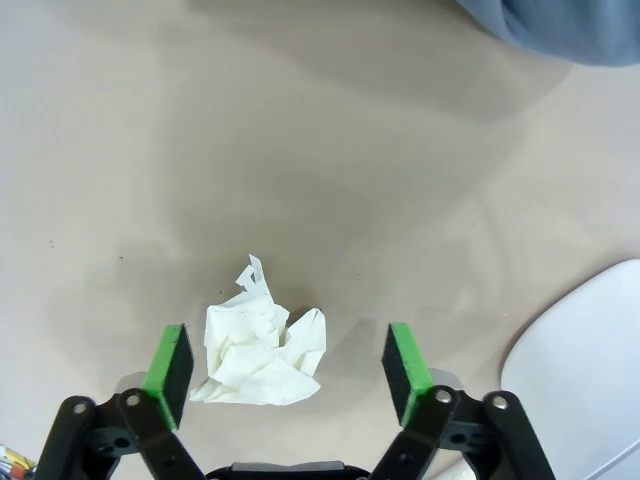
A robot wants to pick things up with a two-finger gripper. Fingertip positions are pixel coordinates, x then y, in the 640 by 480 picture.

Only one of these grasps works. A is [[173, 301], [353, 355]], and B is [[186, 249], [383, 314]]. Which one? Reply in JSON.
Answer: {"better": "A", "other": "slips"}

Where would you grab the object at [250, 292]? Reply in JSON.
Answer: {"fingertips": [[176, 277], [317, 377]]}

